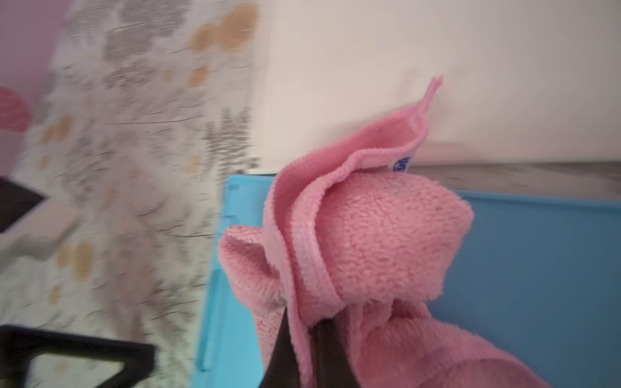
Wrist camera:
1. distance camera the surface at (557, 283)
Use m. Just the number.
0.09
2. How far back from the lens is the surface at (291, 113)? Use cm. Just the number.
16
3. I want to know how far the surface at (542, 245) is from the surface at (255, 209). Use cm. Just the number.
16
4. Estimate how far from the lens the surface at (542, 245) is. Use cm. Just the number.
10
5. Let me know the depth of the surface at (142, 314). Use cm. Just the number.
18
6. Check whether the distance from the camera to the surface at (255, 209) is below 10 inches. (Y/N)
Y.
